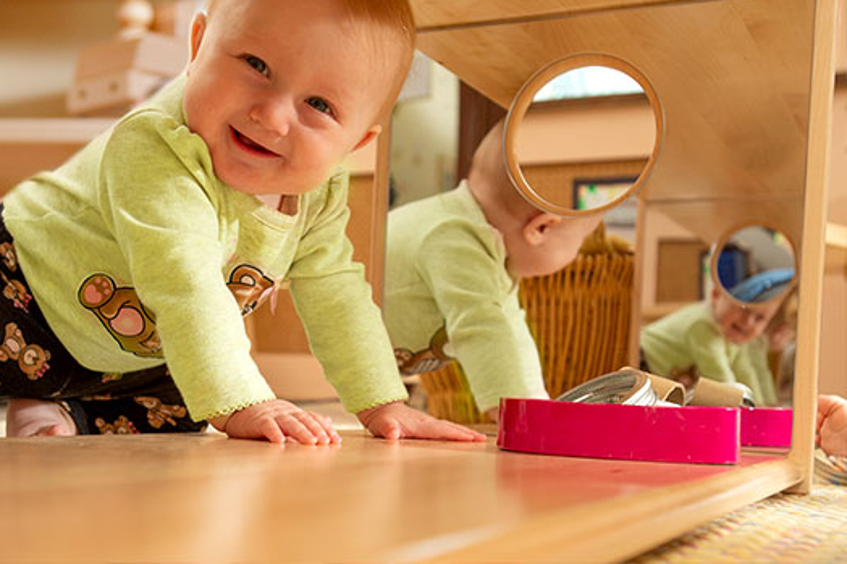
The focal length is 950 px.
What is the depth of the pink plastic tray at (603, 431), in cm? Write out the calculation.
Opposite edges: (498, 426), (739, 437)
True size ~ 14.8 cm
Size in the image = sqrt((739 - 498)**2 + (437 - 426)**2) = 241 px
Depth = focal length * true size / size in the image = 950 * 14.8 / 241 = 58.3 cm
